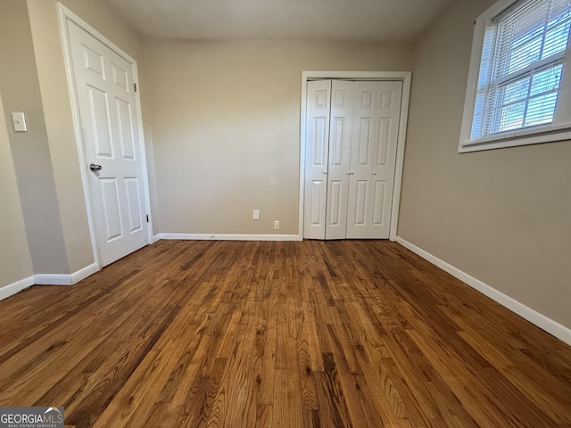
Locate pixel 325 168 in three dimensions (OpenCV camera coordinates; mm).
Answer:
(518, -588, 2832)

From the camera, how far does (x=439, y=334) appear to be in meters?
1.22

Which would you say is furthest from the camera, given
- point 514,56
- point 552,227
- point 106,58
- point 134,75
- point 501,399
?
point 134,75

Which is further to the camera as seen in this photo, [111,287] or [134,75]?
[134,75]

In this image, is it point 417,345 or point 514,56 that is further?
point 514,56

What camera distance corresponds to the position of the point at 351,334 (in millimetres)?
1218

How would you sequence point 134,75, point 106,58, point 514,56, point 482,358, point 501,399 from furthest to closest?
point 134,75, point 106,58, point 514,56, point 482,358, point 501,399

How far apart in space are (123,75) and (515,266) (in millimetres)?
3824

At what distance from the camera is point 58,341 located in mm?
1161

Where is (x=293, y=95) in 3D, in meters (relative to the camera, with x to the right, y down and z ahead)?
(0.10, -1.46, 2.68)

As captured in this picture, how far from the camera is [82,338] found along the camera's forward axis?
1.18 metres

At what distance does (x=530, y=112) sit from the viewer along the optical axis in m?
1.43

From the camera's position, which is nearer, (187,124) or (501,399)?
(501,399)

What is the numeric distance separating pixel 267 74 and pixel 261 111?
42cm

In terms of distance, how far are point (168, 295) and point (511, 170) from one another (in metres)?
2.58

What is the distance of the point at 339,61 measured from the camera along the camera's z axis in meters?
2.60

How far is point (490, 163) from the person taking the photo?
164 cm

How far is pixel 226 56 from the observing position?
2.61 metres

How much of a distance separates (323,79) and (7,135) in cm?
289

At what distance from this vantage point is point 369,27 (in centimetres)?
230

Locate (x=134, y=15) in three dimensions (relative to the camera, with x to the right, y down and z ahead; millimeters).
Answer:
(-1532, -2011, 2199)

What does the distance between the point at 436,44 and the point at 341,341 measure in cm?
290

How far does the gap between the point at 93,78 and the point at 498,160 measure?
338 cm
